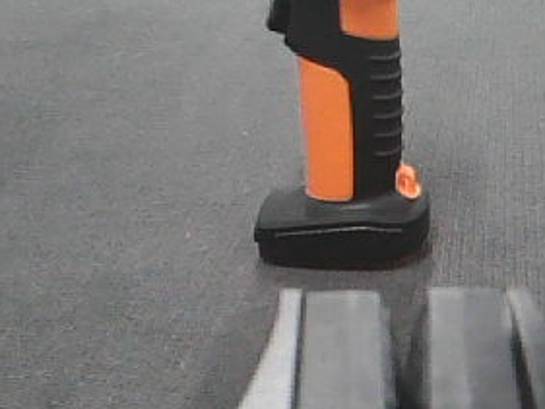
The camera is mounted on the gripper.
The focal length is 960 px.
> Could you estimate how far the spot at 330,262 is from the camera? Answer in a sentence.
The spot at 330,262 is at a depth of 0.42 m.
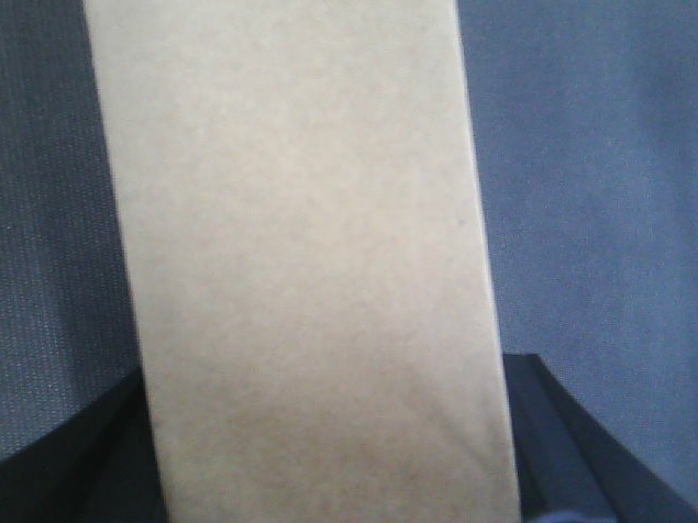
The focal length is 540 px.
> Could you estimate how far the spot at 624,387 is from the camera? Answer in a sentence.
The spot at 624,387 is at a depth of 0.36 m.
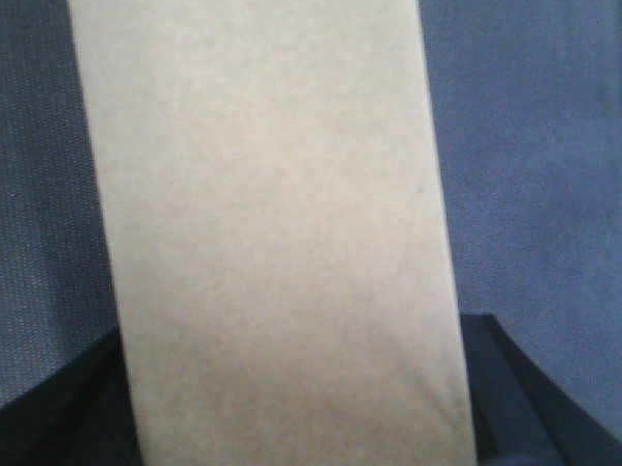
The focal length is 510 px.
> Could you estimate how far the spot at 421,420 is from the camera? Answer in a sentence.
The spot at 421,420 is at a depth of 0.08 m.
